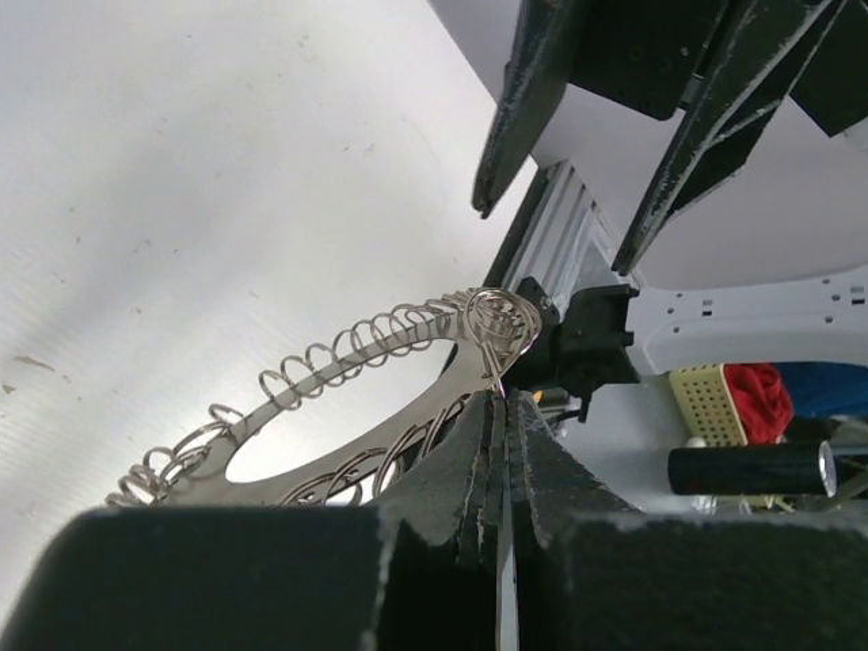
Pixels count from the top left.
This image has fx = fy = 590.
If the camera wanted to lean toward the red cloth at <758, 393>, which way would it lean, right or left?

right

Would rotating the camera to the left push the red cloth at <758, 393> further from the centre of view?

yes

